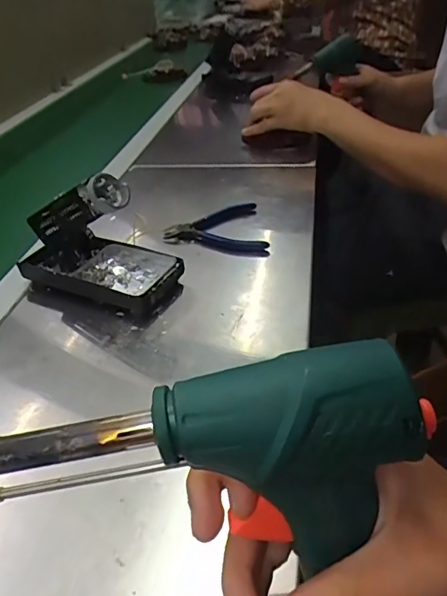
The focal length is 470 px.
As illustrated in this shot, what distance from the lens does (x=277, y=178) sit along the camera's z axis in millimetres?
748

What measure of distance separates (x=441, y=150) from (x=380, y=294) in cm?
30.9

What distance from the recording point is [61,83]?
1.465 meters

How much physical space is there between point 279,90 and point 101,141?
3.629 feet

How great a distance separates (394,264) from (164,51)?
1765mm

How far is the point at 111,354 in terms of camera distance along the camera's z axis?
0.417 m

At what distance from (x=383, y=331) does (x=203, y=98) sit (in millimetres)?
839

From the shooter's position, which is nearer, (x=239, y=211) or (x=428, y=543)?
(x=428, y=543)

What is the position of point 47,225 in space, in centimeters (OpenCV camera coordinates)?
(-18.3, -7.5, 49.1)

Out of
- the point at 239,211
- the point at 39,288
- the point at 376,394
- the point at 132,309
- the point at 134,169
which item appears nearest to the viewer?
the point at 376,394

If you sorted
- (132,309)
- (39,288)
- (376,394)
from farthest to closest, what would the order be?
1. (39,288)
2. (132,309)
3. (376,394)

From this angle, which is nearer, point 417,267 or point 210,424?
point 210,424

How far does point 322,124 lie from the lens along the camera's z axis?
2.558ft

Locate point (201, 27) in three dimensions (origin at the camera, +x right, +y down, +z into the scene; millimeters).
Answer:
(-120, -1463, 2553)

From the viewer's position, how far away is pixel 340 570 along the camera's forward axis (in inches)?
6.58

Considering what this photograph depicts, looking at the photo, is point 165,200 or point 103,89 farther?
point 103,89

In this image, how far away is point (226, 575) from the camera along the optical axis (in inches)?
7.04

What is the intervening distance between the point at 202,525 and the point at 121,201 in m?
0.326

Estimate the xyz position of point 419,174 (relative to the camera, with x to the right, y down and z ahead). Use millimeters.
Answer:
(280, -177, 676)

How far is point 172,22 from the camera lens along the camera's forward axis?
8.426ft

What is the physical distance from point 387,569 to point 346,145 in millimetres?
715

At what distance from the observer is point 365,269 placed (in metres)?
0.896

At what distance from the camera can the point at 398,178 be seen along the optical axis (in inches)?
28.31
